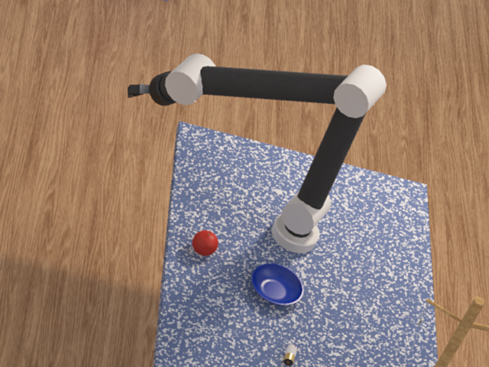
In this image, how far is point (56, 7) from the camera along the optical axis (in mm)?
5908

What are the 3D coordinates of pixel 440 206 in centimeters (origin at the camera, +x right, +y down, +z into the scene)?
(66.1, 7.9, 577.3)

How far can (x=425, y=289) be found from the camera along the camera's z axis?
453.0 centimetres

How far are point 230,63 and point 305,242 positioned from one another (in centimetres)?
163.4

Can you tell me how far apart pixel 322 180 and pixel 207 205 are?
1.138 ft

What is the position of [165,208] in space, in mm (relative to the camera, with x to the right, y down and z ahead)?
(-248, 78, 5365)

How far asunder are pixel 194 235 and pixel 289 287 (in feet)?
0.909

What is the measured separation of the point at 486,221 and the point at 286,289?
5.248 ft

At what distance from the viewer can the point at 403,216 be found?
471.0 cm

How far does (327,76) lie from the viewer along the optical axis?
4.180m

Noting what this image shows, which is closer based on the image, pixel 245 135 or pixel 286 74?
pixel 286 74

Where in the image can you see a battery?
[289, 355]

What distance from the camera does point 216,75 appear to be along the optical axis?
4.242 m

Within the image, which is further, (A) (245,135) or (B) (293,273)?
(A) (245,135)

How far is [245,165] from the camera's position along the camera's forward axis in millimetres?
4663

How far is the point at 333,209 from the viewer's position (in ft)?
15.233

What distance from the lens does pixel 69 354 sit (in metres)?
4.827

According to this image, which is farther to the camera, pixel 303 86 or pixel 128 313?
pixel 128 313
